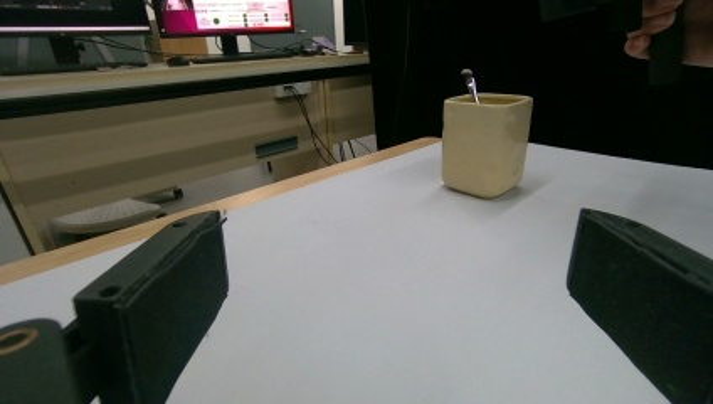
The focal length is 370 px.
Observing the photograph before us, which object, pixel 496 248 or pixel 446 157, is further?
pixel 446 157

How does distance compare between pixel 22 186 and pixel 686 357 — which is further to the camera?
pixel 22 186

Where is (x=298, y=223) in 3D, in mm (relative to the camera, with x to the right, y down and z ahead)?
(-64, 23, 398)

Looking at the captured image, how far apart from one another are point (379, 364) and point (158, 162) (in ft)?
4.468

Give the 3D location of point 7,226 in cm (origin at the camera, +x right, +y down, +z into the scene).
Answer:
(-104.7, 7.3, 108.6)

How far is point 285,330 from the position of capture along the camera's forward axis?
0.816 ft

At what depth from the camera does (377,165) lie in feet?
1.867

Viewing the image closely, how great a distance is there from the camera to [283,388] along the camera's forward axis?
206mm

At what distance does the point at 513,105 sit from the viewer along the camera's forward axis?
0.385 meters

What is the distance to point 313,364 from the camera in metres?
0.221

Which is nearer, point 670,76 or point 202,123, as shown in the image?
point 670,76

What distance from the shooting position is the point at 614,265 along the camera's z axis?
3.09 inches

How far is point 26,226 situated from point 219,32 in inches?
41.86

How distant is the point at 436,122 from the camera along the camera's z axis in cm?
132.6

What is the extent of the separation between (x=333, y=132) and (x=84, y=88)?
38.40 inches

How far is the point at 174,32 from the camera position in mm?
1561

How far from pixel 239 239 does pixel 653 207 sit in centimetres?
43.8

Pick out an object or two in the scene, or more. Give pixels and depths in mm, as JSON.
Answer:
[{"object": "cup", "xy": [486, 143], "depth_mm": 400}]
